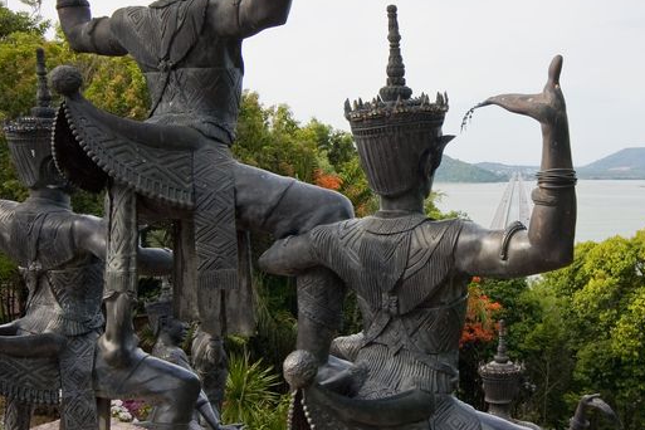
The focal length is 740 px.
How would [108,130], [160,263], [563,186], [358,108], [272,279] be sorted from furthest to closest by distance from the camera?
[272,279]
[160,263]
[108,130]
[358,108]
[563,186]

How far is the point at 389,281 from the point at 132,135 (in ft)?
5.55

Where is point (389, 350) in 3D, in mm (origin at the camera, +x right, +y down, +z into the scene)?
(320, 633, 3486)

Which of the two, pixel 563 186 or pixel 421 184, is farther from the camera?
pixel 421 184

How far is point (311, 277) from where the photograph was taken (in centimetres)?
380

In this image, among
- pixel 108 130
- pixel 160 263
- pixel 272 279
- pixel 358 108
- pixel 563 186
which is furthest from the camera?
pixel 272 279

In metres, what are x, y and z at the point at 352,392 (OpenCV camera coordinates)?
(0.15, 0.82, 3.48)

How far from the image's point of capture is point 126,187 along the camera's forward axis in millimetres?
4329

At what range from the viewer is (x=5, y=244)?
18.0 feet

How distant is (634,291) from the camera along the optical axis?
12.9 metres

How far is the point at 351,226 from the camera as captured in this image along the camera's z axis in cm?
362

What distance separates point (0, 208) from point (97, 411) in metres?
1.56

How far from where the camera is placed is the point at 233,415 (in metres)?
9.26

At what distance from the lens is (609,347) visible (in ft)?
41.3

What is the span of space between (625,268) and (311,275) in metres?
10.8

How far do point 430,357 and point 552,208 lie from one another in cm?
99

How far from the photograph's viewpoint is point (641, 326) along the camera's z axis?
1243 centimetres

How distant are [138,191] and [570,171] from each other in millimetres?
2417

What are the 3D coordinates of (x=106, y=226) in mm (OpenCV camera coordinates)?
(-1288, 66, 4780)

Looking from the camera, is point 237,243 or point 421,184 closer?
point 421,184

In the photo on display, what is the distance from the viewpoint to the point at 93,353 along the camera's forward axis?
533cm

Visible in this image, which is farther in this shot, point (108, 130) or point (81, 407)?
point (81, 407)

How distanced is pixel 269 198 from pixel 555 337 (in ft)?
33.9
